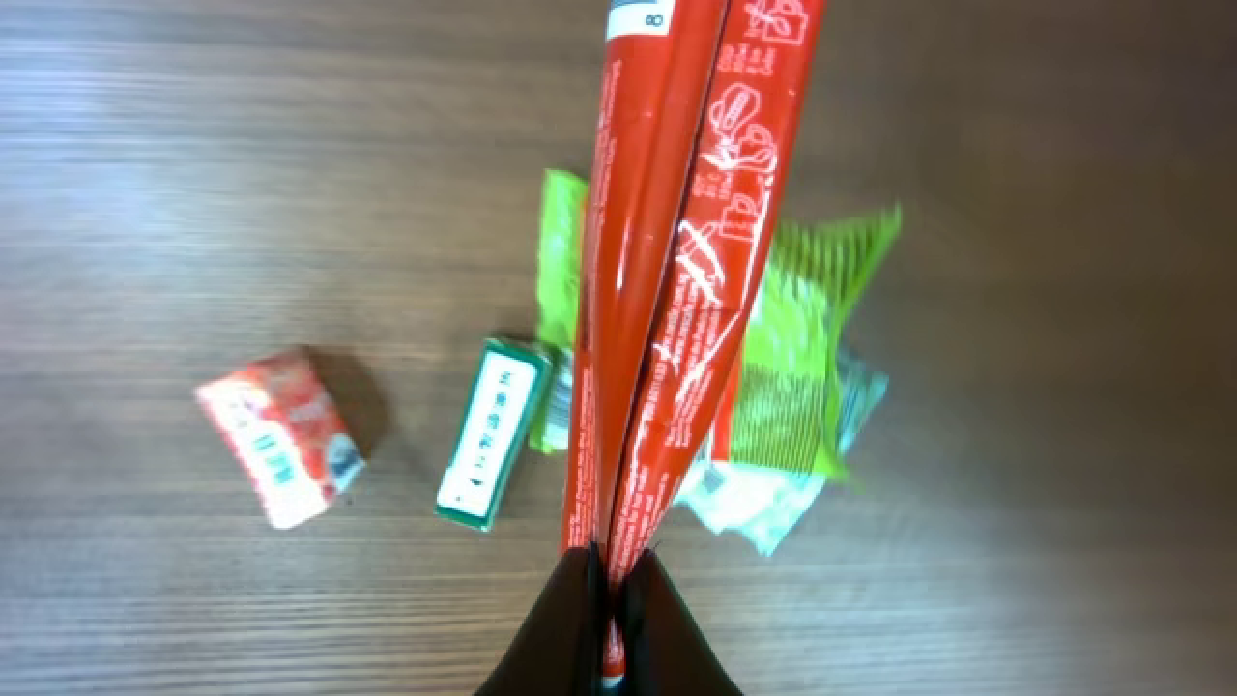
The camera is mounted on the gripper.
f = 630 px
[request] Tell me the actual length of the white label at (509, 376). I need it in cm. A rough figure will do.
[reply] 8 centimeters
